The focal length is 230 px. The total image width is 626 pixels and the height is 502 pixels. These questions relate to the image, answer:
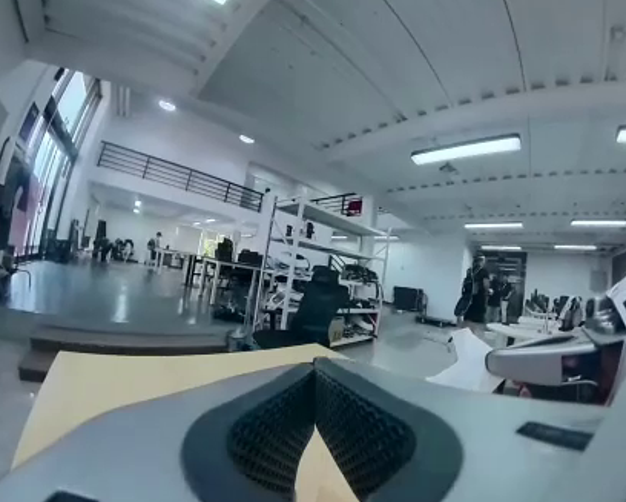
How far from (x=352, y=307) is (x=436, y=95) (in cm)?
277.9

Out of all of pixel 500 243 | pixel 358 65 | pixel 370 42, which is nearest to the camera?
pixel 370 42

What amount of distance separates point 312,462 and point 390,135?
2852 millimetres

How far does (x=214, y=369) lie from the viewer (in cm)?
62.9

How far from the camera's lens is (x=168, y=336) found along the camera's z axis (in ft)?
6.30

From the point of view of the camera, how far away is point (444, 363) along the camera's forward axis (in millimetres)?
2923

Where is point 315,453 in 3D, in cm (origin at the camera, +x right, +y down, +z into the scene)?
(0.6, 38.9, 36.3)

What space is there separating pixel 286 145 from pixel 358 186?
1.58 meters

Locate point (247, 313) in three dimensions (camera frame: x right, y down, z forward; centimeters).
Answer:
(-78.0, 75.7, 267.1)

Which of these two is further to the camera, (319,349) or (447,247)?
(447,247)

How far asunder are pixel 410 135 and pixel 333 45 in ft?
4.11

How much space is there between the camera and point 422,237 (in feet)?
17.02

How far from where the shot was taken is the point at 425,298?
512.5cm

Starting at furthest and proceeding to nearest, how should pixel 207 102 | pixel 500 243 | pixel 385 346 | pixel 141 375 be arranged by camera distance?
1. pixel 500 243
2. pixel 385 346
3. pixel 207 102
4. pixel 141 375

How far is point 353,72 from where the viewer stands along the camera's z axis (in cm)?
175.6

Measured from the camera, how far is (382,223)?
204.03 inches

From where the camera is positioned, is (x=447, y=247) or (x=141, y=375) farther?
(x=447, y=247)

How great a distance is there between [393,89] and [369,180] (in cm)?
219.2

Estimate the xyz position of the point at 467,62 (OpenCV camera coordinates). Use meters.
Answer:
(1.230, -1.496, 1.341)

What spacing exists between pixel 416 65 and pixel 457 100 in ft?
1.97

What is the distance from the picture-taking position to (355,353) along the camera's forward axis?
2.95 meters

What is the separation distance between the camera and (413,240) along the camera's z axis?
5302 mm
